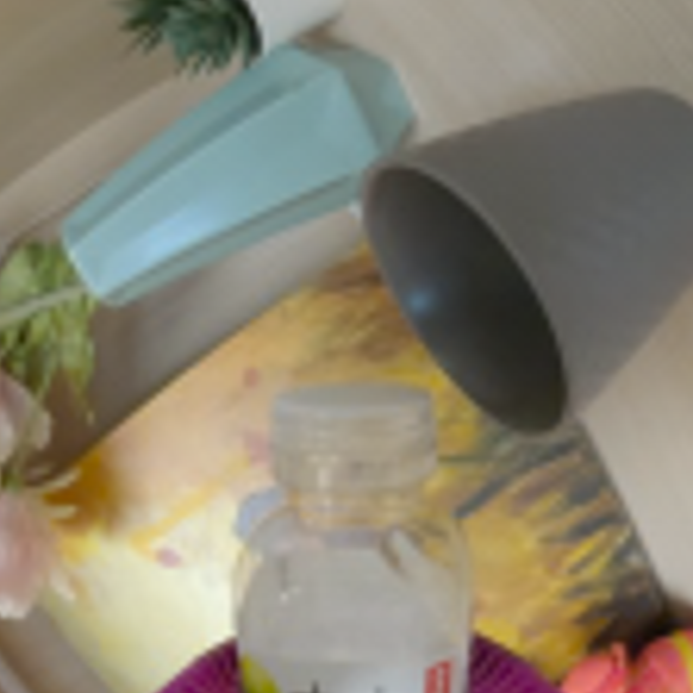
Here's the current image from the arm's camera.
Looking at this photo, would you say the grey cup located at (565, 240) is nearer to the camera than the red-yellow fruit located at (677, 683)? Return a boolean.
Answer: true
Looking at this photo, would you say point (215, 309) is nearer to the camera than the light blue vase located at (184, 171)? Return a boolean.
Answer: false
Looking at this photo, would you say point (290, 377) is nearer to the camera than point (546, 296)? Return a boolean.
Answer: false
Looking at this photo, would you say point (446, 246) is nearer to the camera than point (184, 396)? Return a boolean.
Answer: true
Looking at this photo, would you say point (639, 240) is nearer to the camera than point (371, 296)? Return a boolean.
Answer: true
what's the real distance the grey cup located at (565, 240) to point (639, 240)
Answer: 26 mm or so.
